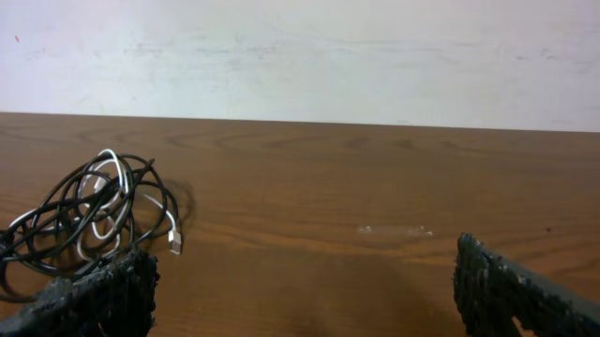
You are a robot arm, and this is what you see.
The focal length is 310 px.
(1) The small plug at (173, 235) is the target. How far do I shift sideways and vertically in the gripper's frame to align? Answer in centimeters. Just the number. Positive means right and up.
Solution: (-13.6, -13.4)
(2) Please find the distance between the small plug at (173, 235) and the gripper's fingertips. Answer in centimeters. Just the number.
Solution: 27.5
